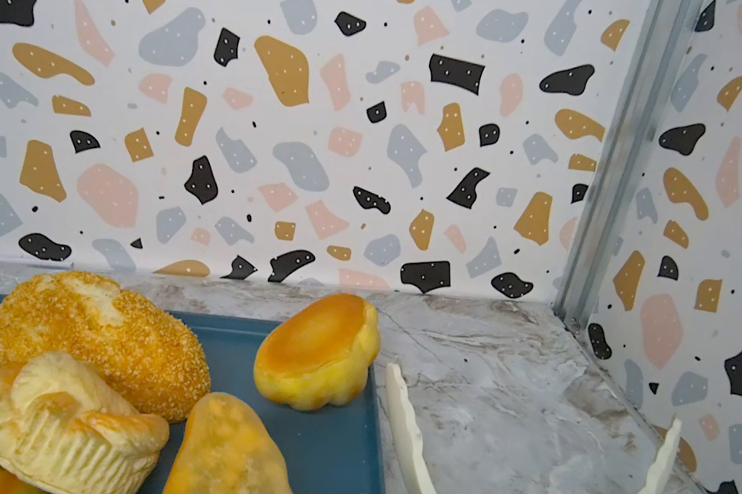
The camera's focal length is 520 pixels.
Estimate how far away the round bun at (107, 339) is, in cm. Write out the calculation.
True size ≈ 13.9 cm
Opposite edges: (0, 304), (209, 373)
Size in pixels = sqrt((209 - 0)^2 + (373 - 304)^2) = 220 px
Distance = focal length * true size / size in pixels = 520 * 13.9 / 220 = 32.9 cm
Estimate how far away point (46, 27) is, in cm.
44.4
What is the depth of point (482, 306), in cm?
52.5
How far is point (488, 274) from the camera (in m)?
0.578
